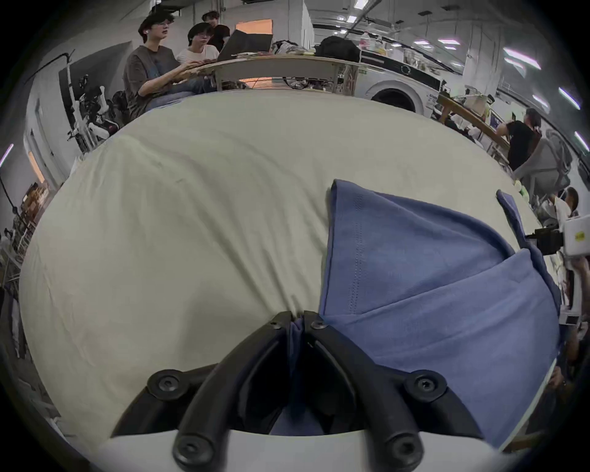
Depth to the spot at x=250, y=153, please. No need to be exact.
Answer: The camera is 18 cm from the spot at x=250, y=153.
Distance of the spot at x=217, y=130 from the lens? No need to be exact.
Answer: Approximately 23 cm.
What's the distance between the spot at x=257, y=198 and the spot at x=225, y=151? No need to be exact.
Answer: It's about 10 cm.
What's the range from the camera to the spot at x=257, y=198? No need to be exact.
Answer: It's roughly 14 cm from the lens.
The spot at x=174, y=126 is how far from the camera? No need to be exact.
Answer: The spot at x=174, y=126 sits about 26 cm away.
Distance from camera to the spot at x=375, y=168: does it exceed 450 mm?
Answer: no
